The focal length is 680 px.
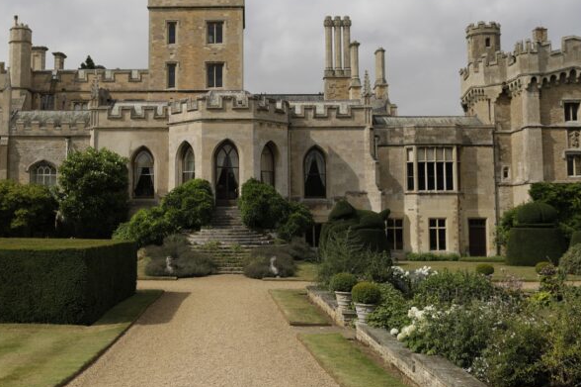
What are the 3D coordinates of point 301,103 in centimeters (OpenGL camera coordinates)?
(58, 478, -3618)

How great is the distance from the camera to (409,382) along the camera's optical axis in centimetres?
1024

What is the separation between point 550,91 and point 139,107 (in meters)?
21.6

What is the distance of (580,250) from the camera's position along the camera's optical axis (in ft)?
60.7

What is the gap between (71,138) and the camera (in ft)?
119

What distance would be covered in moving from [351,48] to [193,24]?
12.1 meters

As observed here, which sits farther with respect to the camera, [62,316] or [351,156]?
[351,156]

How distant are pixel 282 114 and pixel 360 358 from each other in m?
23.6

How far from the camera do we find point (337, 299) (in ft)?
52.6

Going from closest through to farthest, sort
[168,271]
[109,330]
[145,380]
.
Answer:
1. [145,380]
2. [109,330]
3. [168,271]

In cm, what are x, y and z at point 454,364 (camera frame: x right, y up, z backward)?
(227, -239, -1002)

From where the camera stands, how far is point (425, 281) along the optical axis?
15.8 m

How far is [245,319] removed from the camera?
15741 mm

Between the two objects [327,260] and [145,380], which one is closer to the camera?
[145,380]

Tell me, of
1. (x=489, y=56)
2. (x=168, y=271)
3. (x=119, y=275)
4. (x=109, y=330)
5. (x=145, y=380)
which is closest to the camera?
(x=145, y=380)

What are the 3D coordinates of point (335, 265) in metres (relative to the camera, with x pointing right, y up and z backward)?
(1.20, -1.95, -18.97)

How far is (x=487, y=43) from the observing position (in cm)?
4095

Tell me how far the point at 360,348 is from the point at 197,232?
726 inches

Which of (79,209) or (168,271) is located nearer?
(168,271)

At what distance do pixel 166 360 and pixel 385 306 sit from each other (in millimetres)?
5126

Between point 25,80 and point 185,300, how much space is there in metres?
28.8

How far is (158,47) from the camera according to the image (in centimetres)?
4109

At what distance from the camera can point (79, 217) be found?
108 feet
